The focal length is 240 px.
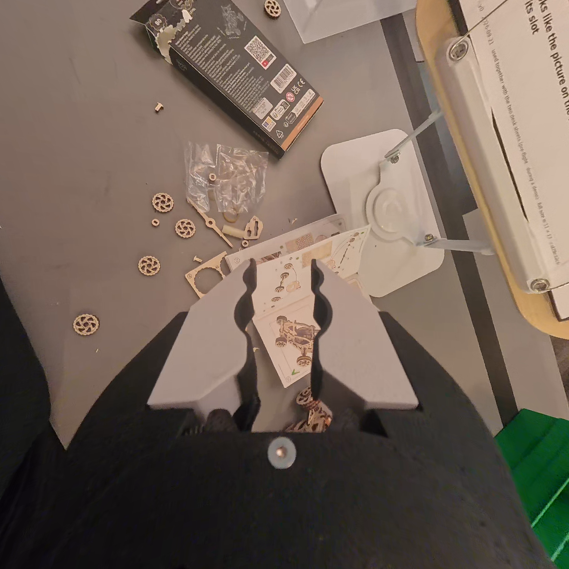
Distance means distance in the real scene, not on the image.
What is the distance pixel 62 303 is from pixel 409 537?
0.321 metres

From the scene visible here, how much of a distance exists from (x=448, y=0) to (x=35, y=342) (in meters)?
0.454

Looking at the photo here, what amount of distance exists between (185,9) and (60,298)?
12.97 inches

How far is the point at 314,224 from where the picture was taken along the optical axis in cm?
31.0

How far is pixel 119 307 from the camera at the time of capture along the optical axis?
26.2 cm

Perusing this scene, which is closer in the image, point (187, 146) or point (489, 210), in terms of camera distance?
point (489, 210)

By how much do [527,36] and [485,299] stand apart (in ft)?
1.251

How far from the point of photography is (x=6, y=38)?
233mm

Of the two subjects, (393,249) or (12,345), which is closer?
(12,345)

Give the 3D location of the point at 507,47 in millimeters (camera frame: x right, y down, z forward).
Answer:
(158, -168, 171)

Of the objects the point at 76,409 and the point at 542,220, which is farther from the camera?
the point at 76,409

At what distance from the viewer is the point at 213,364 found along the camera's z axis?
7.2cm

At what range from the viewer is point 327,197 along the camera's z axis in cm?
33.9

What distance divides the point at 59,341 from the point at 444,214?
0.546m

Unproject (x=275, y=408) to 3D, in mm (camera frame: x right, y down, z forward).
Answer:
(-11, 160, 314)

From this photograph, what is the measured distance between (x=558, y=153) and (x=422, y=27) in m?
0.141

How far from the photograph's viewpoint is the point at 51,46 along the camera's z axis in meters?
0.244

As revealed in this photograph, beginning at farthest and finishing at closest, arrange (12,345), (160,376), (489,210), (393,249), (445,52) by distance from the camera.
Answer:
(393,249) > (12,345) > (489,210) > (445,52) > (160,376)

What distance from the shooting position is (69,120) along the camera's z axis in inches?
9.78

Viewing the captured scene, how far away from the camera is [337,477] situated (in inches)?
1.81

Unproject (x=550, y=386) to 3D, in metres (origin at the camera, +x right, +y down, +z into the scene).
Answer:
(0.535, 0.204, 0.486)

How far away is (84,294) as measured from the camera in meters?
0.252

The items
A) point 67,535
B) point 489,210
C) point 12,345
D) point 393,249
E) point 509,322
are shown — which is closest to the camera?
point 67,535
